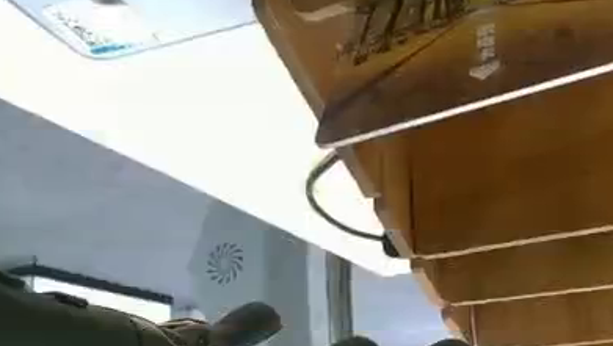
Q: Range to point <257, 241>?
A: 147.7 cm
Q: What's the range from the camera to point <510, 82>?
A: 8.9 cm
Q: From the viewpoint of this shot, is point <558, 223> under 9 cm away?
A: No
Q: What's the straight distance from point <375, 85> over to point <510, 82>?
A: 2.3 cm
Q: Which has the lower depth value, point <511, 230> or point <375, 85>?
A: Point <375, 85>
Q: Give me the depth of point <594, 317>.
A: 19.4 cm
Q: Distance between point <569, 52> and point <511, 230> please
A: 8.7 cm
